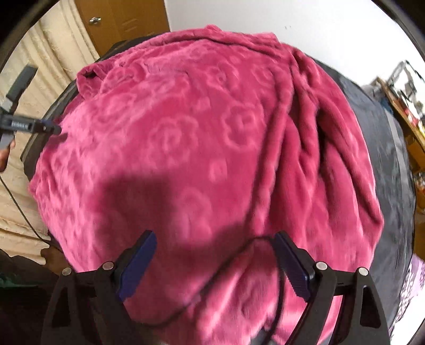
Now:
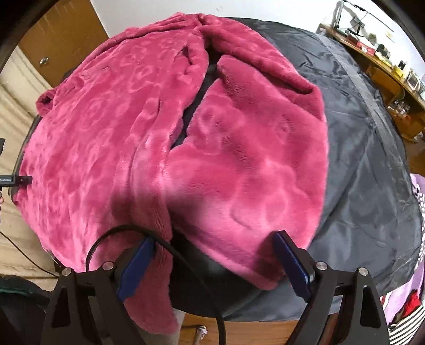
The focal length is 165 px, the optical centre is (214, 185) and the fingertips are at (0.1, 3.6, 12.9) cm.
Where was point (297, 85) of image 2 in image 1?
[373, 214]
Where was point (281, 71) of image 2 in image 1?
[368, 195]
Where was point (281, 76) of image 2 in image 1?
[367, 200]
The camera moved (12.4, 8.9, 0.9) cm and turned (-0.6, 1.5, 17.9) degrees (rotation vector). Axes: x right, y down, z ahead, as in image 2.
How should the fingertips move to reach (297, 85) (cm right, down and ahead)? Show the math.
In image 1: (373, 214)
Lens distortion: too large to triangulate
Depth ≈ 14.0 cm
Right of the camera ≈ 9.2 cm
Down from the camera ≈ -11.1 cm
Offset = (right, down, depth) - fingertips = (9.2, -11.1, 14.0) - (0.1, 3.6, 12.9) = (9.1, -14.7, 1.1) cm
Between the fingers? no
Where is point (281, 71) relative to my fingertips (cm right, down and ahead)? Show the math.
In image 1: (368, 195)
Lens distortion: too large to triangulate
Depth ≈ 14.3 cm
Right of the camera ≈ 7.7 cm
Down from the camera ≈ -13.0 cm
Offset = (right, down, depth) - fingertips = (7.7, -13.0, 14.3) - (0.1, 3.6, 12.9) = (7.6, -16.6, 1.4) cm
Between the fingers? no
